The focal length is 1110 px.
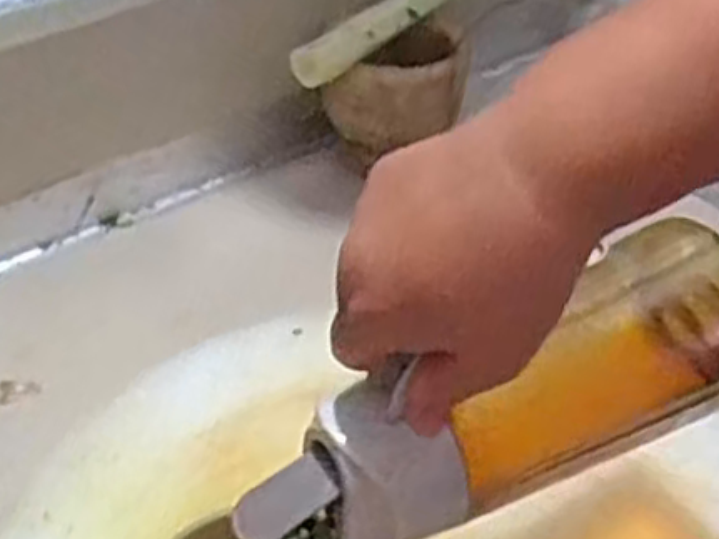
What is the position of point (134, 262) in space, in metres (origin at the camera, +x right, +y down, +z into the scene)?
(-0.153, -0.004, 0.759)

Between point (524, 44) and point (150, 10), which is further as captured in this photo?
point (524, 44)

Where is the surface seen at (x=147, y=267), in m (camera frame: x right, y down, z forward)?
(-0.143, -0.001, 0.755)

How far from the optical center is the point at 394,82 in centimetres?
75.4

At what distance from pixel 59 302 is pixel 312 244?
0.168 m

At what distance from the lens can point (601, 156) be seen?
304mm

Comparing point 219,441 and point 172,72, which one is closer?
point 219,441

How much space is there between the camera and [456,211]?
1.084 ft

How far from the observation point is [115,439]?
0.580m

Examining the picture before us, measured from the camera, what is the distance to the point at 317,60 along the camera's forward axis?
0.729 m

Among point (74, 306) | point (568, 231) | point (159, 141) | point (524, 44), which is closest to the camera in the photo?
point (568, 231)

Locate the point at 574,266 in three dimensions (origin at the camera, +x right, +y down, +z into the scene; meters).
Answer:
(0.064, -0.001, 0.328)

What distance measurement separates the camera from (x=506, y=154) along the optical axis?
0.317 m

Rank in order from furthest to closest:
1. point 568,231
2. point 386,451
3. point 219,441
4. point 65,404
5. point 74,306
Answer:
point 74,306, point 65,404, point 219,441, point 386,451, point 568,231

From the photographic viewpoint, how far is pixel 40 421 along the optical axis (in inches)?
24.70

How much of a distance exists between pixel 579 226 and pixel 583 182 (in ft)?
0.048

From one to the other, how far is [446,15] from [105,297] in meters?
0.312

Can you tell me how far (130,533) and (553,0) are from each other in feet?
2.003

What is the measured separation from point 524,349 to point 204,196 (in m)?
0.509

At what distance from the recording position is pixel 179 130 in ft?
2.657

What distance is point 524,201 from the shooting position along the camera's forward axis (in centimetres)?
31.7

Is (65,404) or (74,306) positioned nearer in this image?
(65,404)

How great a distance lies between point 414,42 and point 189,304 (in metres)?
0.247
